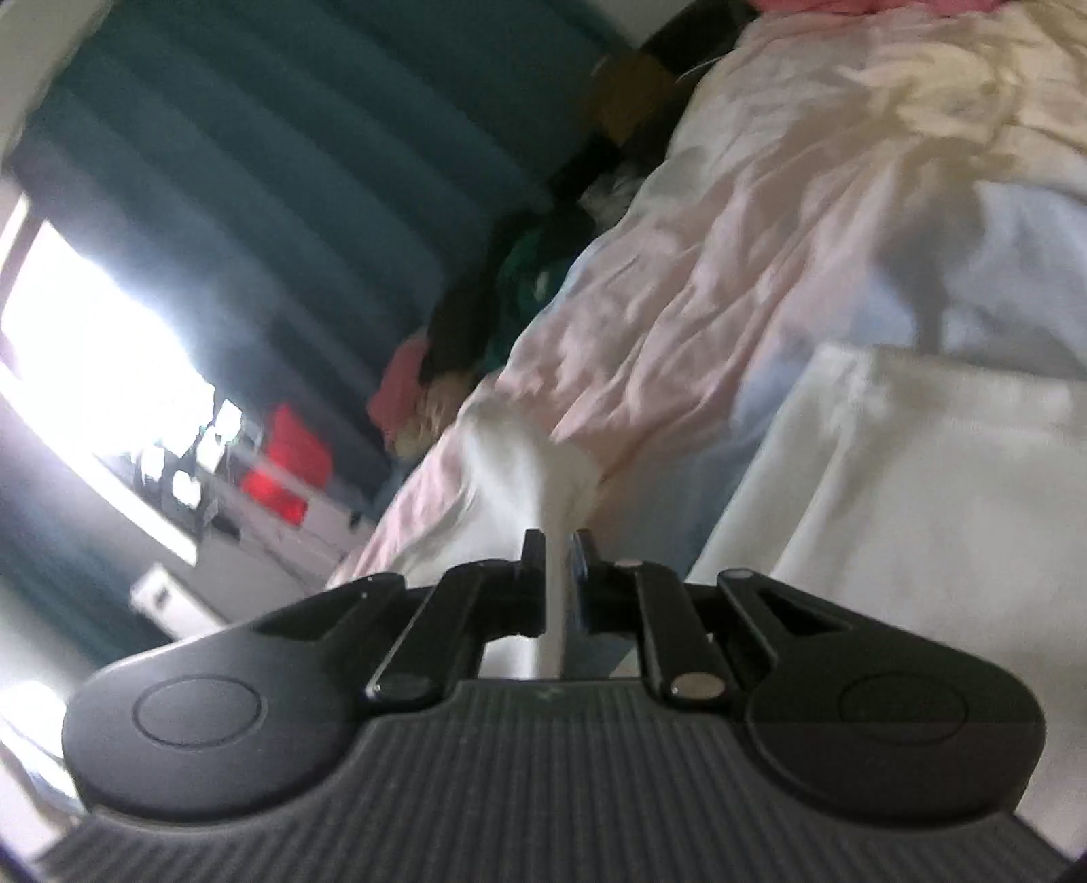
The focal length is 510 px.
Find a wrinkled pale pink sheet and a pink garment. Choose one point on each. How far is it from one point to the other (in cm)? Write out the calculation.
Wrinkled pale pink sheet: at (828, 123), depth ≈ 31.1 cm
Pink garment: at (390, 406), depth ≈ 135.8 cm
Difference in the image plane ≈ 69.6 cm
Depth difference = 135.8 − 31.1 = 104.7 cm
Straight-line distance = √(difference in the image plane² + depth difference²) = √(69.6² + 104.7²) = 125.7 cm
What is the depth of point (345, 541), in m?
1.08
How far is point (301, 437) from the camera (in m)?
1.09
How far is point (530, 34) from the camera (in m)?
1.29
